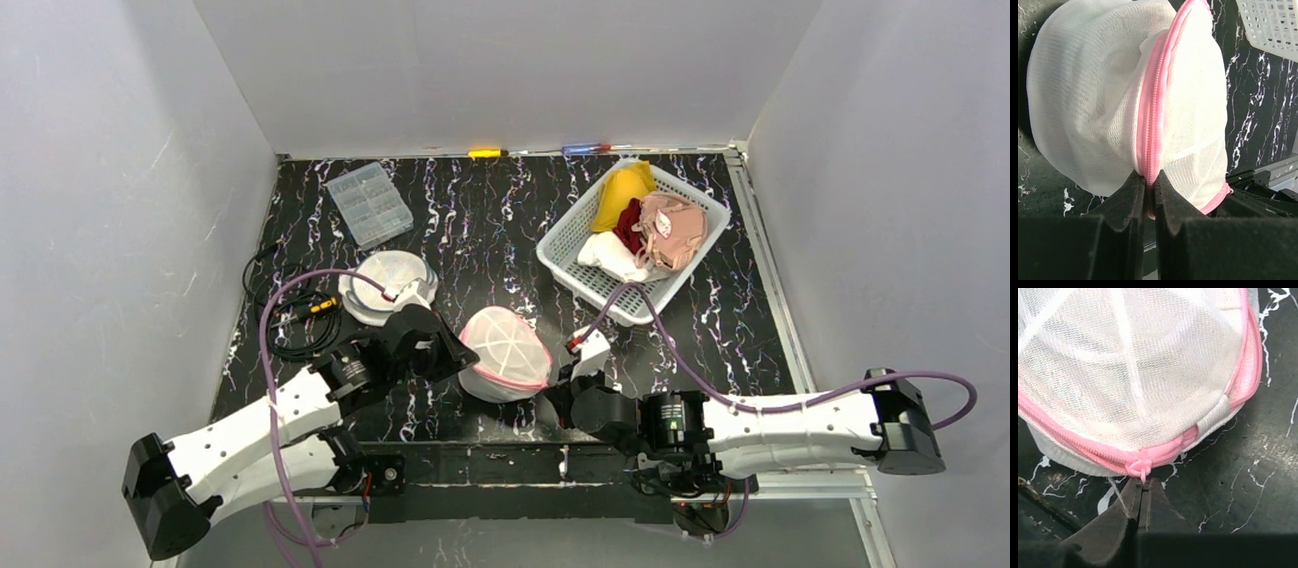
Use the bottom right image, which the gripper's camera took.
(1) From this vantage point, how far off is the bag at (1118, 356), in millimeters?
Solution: Looks like 146 millimeters.
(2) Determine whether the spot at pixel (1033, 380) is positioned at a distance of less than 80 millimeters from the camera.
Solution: no
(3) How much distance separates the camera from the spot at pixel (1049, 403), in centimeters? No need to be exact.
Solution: Close to 15 centimeters.
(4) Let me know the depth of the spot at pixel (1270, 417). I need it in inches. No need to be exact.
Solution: Roughly 9 inches.
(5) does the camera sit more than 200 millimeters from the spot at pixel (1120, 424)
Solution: no
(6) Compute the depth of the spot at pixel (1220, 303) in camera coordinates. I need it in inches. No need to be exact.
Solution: Roughly 6 inches.
